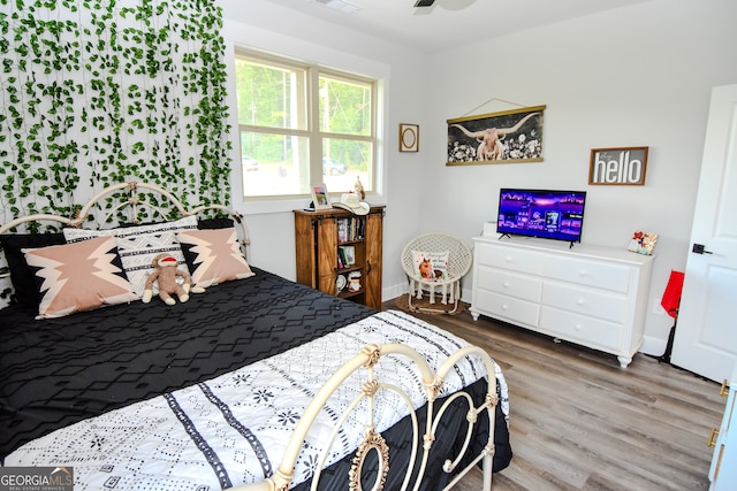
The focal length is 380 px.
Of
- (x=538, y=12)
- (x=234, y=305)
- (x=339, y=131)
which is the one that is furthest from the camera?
(x=339, y=131)

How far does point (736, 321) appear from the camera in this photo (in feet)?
8.05

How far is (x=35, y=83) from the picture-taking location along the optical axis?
204cm

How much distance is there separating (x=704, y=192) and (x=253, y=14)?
3.32 meters

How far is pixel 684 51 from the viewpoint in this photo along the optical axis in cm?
264

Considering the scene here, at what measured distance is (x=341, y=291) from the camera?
137 inches

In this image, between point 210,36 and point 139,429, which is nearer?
point 139,429

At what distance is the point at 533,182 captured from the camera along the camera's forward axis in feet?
11.4

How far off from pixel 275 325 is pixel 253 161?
1.75m

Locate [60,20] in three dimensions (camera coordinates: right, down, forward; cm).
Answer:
(-167, -122, 209)

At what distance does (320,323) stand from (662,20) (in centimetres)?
314

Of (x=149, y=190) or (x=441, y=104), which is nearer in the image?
(x=149, y=190)

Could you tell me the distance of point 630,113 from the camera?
289 centimetres

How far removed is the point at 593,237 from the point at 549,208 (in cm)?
42

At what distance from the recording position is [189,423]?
103 cm

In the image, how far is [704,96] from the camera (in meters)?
2.59

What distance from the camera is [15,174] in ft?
6.66

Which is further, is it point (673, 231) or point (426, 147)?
point (426, 147)

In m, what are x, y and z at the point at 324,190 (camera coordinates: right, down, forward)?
(-0.38, -0.48, 3.30)

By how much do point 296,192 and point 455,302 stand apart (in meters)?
1.92

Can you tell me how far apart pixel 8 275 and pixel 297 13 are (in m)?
2.59

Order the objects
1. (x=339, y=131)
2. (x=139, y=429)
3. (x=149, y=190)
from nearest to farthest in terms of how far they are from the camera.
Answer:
(x=139, y=429) < (x=149, y=190) < (x=339, y=131)

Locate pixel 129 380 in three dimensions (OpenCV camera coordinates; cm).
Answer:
(-81, 46, 130)
